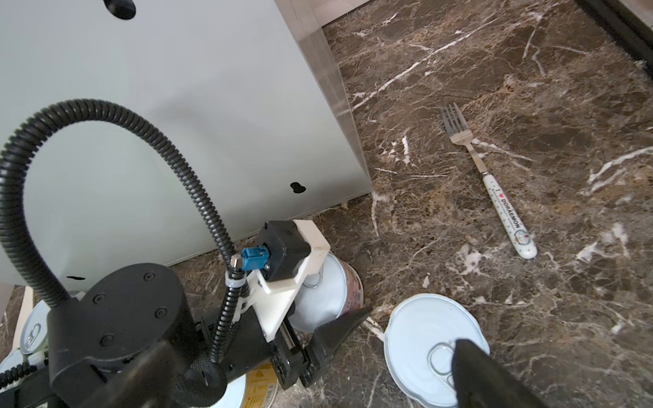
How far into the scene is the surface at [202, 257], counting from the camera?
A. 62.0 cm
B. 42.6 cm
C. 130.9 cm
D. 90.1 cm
B. 42.6 cm

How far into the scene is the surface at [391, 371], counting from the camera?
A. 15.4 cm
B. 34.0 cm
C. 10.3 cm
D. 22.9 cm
D. 22.9 cm

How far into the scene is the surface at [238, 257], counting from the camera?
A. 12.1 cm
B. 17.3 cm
B. 17.3 cm

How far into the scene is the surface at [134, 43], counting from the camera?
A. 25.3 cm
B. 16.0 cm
B. 16.0 cm

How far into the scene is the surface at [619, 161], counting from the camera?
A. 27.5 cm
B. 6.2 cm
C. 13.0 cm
A. 27.5 cm

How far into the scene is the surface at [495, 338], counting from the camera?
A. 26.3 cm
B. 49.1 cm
A. 26.3 cm

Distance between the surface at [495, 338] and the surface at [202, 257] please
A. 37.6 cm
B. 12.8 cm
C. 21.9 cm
A. 37.6 cm

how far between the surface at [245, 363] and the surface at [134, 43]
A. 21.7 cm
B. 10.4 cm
A. 21.7 cm

